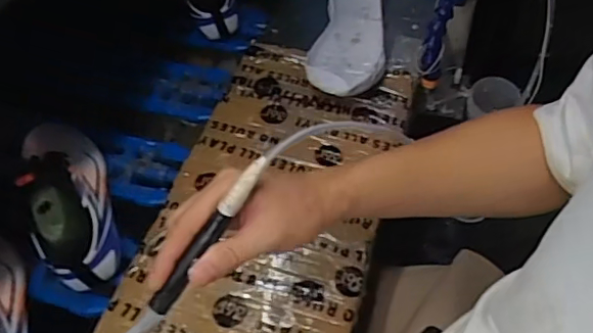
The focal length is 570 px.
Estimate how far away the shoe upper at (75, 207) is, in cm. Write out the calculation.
Opposite edges: (53, 123), (80, 292)
Real size ≈ 19.4 cm
Size in pixels = √((80 - 53)² + (292 - 123)²) = 171 px
Depth = focal length · real size / size in pixels = 570 · 19.4 / 171 = 64.7 cm
